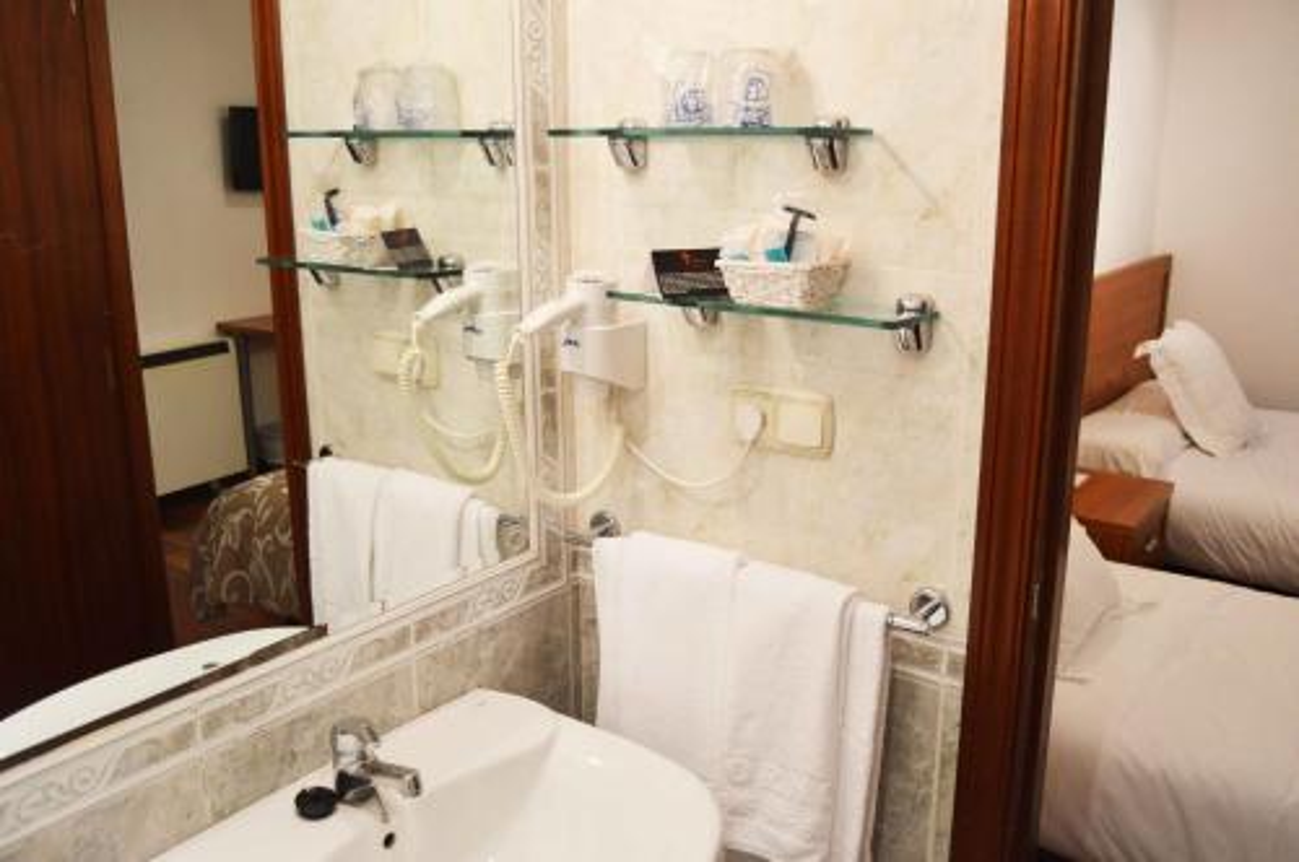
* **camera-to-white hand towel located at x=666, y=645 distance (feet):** 8
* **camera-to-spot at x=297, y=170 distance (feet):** 8
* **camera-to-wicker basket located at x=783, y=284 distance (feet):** 8
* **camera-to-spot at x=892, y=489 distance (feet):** 8
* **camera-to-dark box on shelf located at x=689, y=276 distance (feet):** 8
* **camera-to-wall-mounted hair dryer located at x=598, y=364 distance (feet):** 8
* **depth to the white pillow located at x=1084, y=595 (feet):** 12
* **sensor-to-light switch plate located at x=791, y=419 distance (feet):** 8
